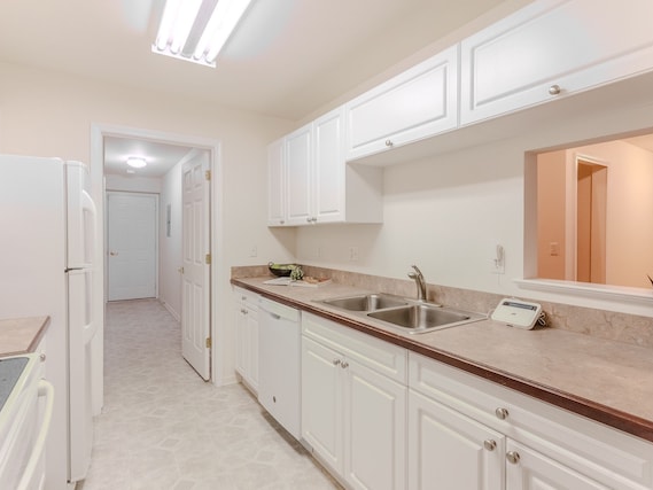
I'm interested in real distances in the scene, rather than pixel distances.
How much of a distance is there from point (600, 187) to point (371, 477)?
2845 mm

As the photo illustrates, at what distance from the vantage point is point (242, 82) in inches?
104

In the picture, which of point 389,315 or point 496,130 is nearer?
point 496,130

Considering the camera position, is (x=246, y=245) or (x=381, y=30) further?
(x=246, y=245)

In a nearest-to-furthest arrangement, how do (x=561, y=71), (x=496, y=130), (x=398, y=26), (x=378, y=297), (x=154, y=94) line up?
(x=561, y=71) → (x=496, y=130) → (x=398, y=26) → (x=378, y=297) → (x=154, y=94)

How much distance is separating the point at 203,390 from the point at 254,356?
653 millimetres

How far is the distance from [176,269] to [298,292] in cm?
391

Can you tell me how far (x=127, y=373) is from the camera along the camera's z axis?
10.9ft

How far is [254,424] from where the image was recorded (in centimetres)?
247

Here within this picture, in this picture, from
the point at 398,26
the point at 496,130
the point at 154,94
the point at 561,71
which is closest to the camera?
the point at 561,71

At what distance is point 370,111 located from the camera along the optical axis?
6.76 ft

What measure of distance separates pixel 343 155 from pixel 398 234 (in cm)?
64

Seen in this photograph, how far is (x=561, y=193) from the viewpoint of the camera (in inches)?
96.6

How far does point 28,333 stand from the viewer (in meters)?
1.42

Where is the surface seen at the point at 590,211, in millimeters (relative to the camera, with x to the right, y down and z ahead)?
(2218, -279, 2923)

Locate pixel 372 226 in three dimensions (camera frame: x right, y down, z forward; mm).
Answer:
(337, -134, 2555)

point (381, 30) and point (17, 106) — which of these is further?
point (17, 106)

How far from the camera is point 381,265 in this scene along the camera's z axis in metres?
2.48

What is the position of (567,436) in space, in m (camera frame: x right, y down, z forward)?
(0.62, 0.49, 0.90)

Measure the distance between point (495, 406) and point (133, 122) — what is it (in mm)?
3029

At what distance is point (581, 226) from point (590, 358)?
2334 mm

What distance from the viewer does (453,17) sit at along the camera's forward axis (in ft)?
5.89

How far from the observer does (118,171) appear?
621 centimetres
